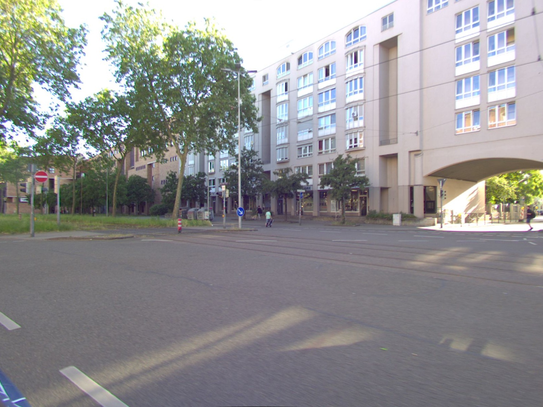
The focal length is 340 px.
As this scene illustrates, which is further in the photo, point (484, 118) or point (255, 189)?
point (255, 189)

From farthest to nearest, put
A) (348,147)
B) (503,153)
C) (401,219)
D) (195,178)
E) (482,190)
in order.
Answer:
(195,178) → (482,190) → (348,147) → (401,219) → (503,153)

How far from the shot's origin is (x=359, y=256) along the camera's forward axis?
1008 cm

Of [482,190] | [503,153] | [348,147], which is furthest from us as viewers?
[482,190]

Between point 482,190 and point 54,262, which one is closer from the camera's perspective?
point 54,262

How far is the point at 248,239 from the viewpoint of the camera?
15356 millimetres

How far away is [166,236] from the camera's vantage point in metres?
17.3

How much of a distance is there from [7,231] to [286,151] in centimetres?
3061

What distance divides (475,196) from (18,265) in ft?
137

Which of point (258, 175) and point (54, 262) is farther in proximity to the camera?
point (258, 175)

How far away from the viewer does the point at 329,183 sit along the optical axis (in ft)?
108

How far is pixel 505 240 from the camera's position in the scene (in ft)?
53.2

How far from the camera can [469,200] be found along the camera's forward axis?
121ft

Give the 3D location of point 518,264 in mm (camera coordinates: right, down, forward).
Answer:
(6205, 1482, 8738)

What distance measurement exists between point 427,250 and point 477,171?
27383mm

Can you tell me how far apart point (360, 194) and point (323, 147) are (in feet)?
22.0

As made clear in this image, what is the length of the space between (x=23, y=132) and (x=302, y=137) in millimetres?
27958

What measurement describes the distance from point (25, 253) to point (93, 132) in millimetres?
31721

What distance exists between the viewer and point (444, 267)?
824 centimetres

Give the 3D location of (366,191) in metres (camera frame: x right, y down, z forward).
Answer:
(10.25, -1.26, 36.99)

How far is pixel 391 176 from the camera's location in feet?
113

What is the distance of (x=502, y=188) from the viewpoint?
41.1 metres

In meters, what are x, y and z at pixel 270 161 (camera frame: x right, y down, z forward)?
(-0.12, -5.47, 45.76)
